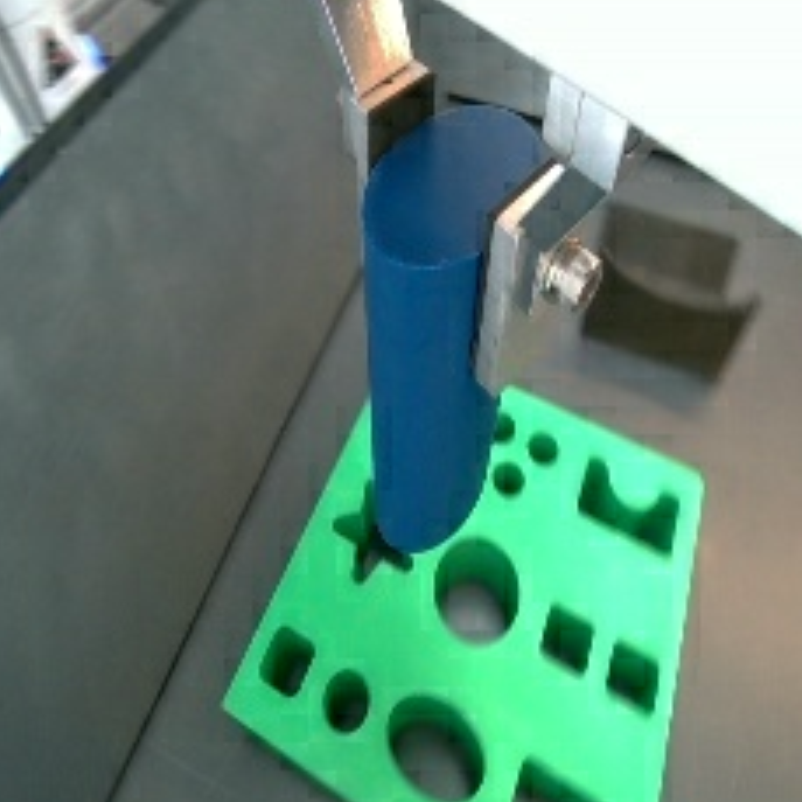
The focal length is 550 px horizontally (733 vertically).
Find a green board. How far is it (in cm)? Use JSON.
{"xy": [579, 537], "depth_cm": 35.0}
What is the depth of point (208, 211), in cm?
42.0
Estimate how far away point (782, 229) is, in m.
0.55
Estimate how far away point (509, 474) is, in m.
0.38
